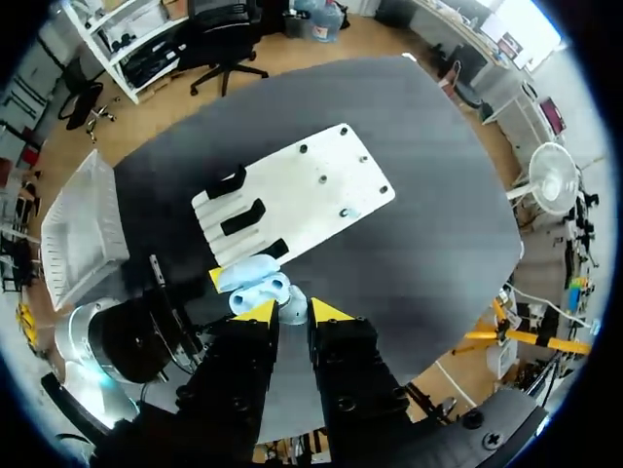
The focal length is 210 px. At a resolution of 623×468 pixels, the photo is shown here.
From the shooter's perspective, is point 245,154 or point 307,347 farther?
point 245,154

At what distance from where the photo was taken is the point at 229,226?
0.888 feet

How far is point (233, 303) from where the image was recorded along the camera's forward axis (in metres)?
0.145

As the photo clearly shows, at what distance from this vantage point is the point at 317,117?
1.102ft

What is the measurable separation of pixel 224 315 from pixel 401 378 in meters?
0.339

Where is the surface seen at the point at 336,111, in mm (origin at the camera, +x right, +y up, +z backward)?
(68, 217, -340)

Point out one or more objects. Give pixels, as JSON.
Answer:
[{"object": "earbud", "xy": [292, 306]}]

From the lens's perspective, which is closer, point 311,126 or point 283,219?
point 283,219

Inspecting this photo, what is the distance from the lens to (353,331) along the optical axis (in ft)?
0.255

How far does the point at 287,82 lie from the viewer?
349mm

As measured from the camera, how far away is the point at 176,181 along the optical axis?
0.310 m

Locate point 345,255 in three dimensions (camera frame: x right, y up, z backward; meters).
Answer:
(0.067, -0.043, -0.301)

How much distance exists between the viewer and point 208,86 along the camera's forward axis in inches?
47.18

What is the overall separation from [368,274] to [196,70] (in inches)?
78.26

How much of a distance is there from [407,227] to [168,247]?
0.400m

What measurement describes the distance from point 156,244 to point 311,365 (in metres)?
0.327

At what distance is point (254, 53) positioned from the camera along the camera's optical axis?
119.6 cm

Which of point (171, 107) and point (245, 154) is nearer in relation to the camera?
point (245, 154)
